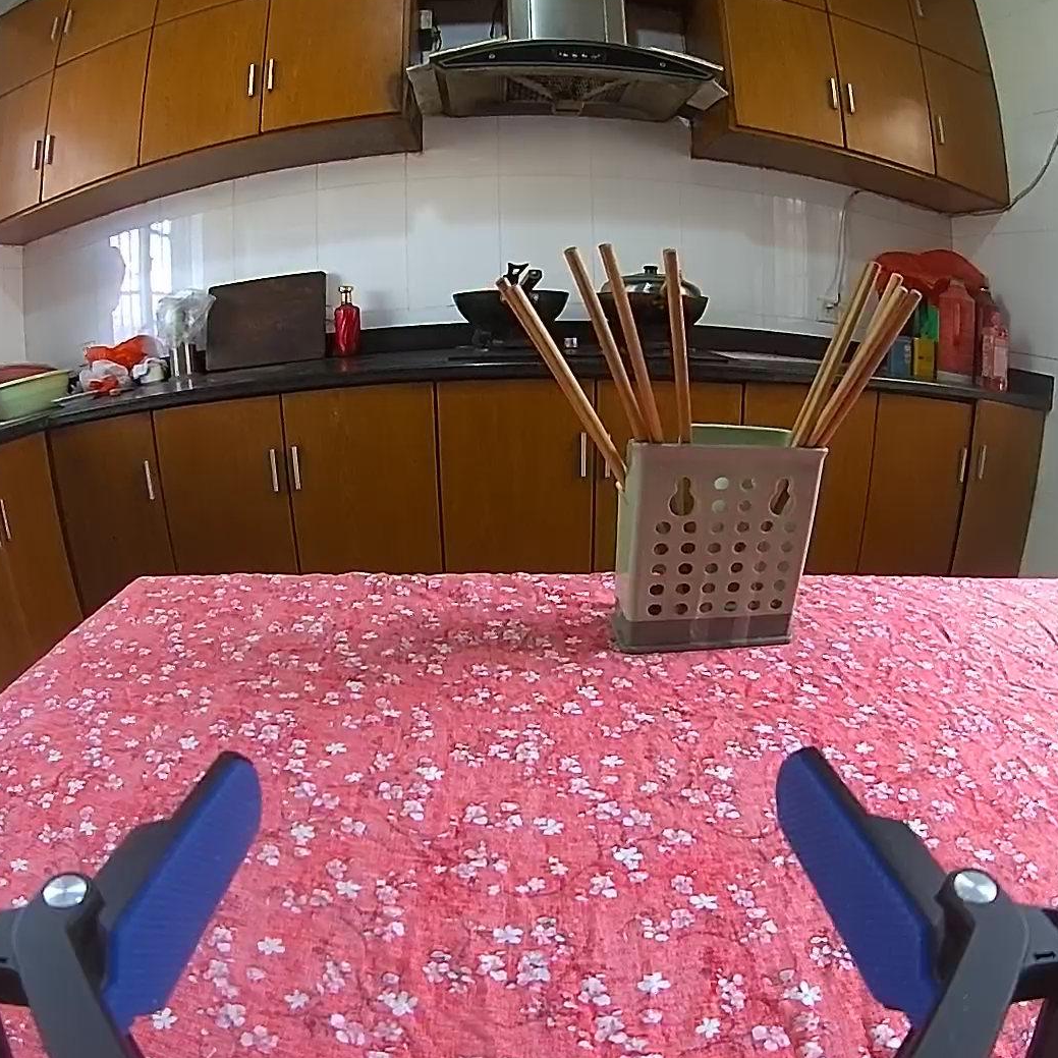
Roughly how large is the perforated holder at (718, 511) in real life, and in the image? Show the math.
Actual size ≈ 14.9 cm
Edges: (713, 647), (725, 425)
Size in pixels = sqrt((725 - 713)^2 + (647 - 425)^2) = 222 px
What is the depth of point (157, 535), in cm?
146.9
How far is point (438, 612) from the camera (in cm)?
46.5
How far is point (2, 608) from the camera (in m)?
1.17
